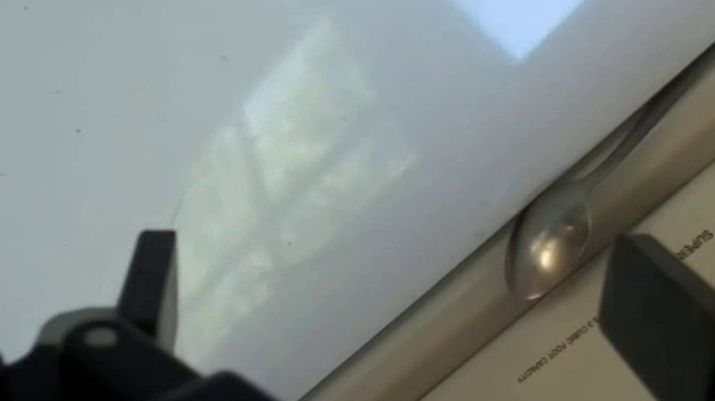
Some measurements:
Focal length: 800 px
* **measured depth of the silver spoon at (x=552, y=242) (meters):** 0.360
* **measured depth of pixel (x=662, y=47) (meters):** 0.332
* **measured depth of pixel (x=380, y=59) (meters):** 0.299
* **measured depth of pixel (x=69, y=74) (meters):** 0.269
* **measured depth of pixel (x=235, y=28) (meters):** 0.276
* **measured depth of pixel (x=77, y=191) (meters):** 0.296
